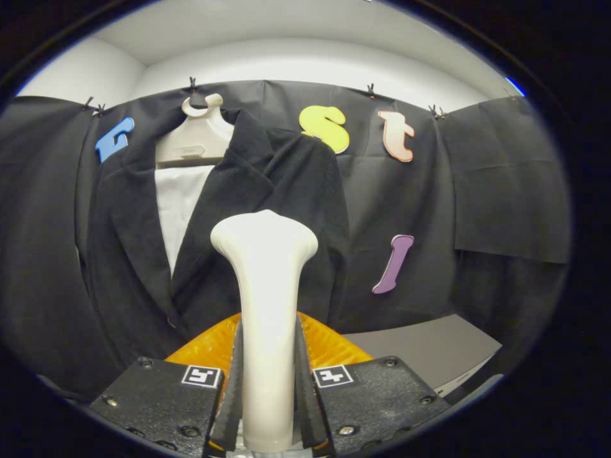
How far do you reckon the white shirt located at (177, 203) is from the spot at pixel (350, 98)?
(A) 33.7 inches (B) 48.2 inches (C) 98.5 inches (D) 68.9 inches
A
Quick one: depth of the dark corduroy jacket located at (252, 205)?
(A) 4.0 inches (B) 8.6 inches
B
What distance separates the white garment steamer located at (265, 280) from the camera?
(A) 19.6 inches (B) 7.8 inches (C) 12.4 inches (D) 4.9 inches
D
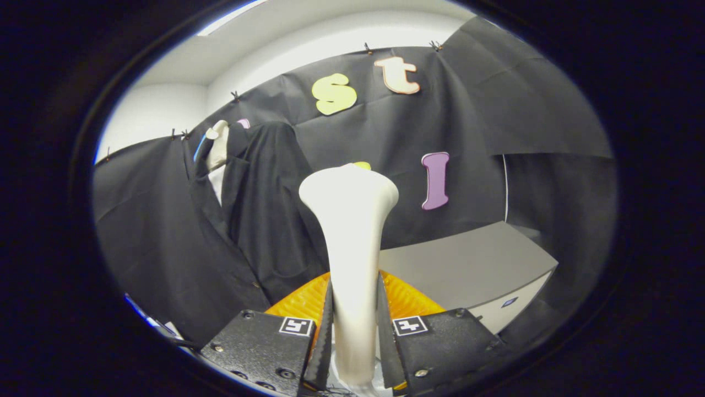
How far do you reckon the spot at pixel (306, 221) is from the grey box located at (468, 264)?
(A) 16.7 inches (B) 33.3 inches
A
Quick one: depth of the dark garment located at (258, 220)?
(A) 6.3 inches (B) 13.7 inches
B
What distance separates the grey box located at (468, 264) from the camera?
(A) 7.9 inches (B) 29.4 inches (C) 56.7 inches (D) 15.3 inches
D
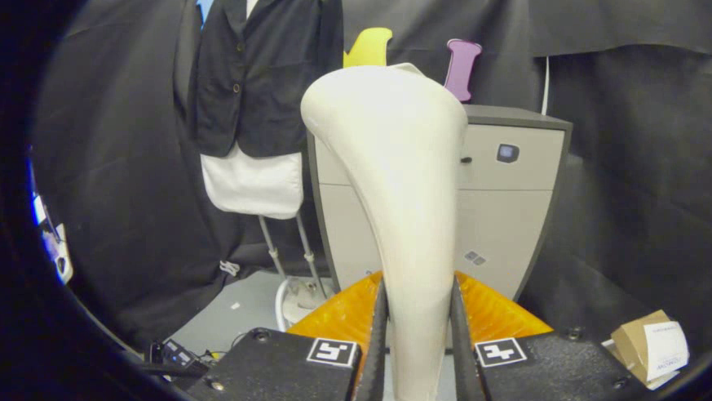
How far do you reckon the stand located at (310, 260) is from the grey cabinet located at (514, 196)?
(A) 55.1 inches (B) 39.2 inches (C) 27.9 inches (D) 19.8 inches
C
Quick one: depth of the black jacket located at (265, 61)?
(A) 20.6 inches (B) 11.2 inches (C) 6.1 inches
A
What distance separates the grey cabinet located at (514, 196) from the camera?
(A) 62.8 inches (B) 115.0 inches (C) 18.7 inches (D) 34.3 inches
C
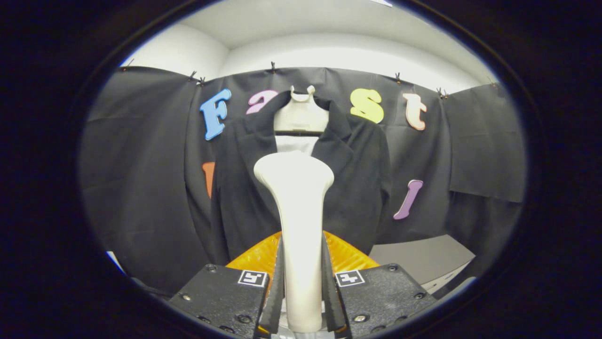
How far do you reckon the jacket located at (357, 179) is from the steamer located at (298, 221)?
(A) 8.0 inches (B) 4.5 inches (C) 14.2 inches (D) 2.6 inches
A
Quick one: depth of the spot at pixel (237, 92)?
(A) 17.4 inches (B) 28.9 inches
B
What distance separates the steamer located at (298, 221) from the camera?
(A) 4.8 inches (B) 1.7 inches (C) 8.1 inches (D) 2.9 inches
A
